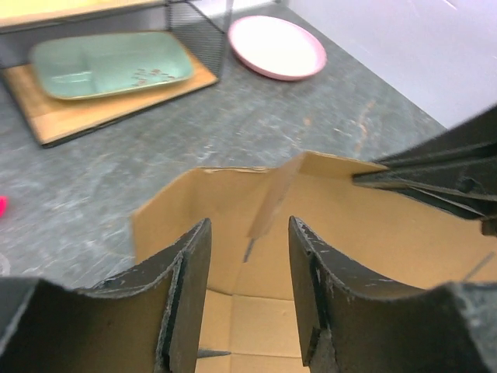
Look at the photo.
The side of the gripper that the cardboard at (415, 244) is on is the right.
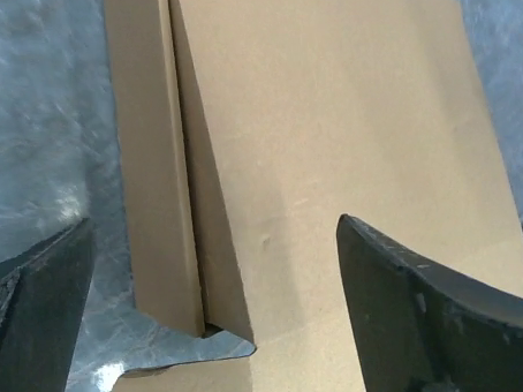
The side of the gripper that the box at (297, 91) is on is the right.
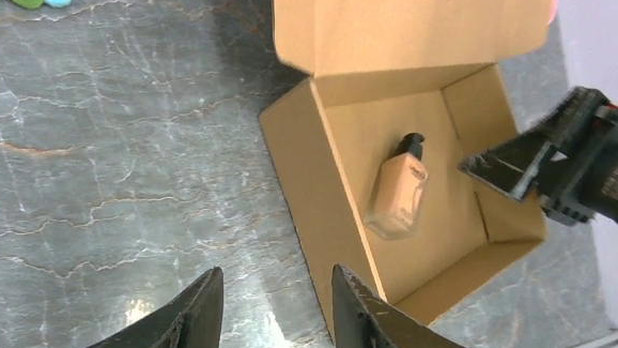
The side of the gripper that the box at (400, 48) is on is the right.
